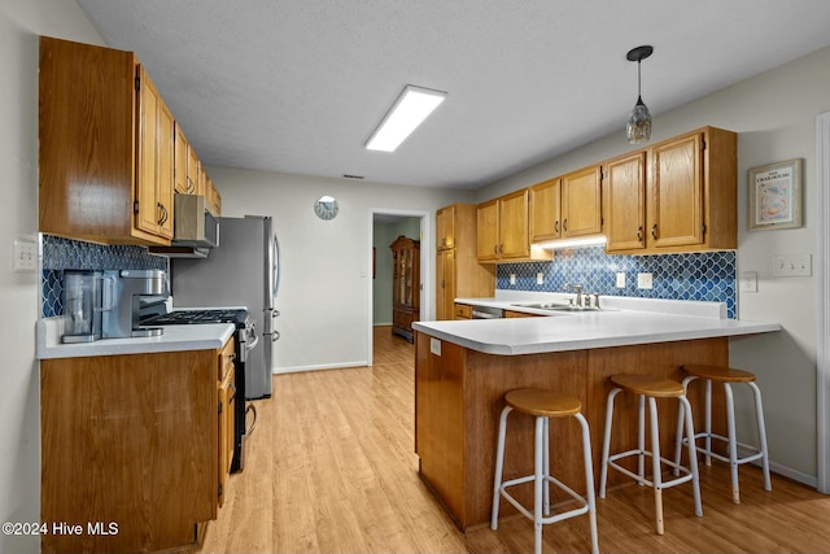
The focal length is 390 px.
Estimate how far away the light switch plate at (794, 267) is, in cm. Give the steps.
Edges: (772, 265), (811, 265)
Physical size ~ 22.1 cm
Size in pixels = 811 - 772 = 39 px
Depth = focal length * physical size / size in pixels = 390 * 22.1 / 39 = 221.0 cm
